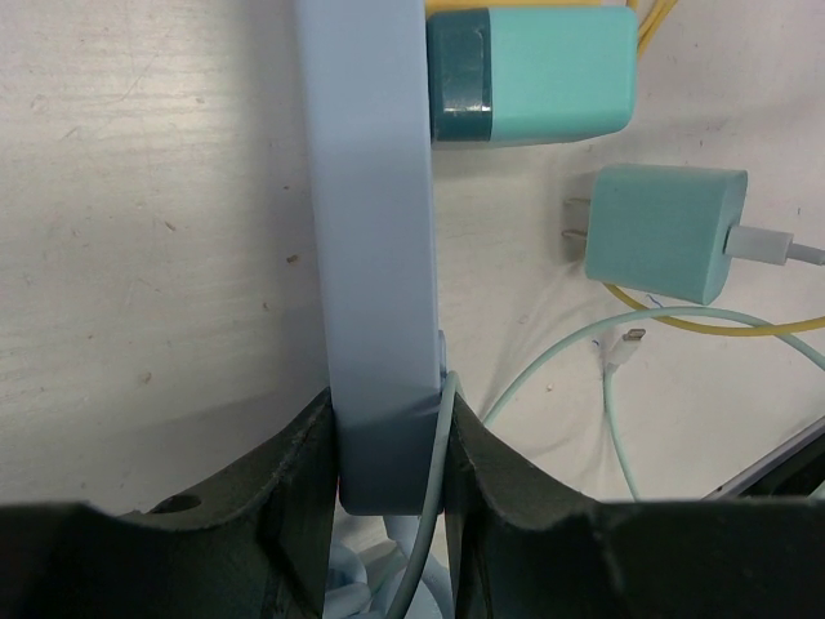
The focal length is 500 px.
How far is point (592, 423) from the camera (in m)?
0.233
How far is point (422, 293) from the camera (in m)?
0.114
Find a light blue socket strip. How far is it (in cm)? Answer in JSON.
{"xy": [362, 45], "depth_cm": 10.1}
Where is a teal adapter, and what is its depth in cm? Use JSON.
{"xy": [520, 76], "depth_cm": 10.4}
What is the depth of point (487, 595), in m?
0.069
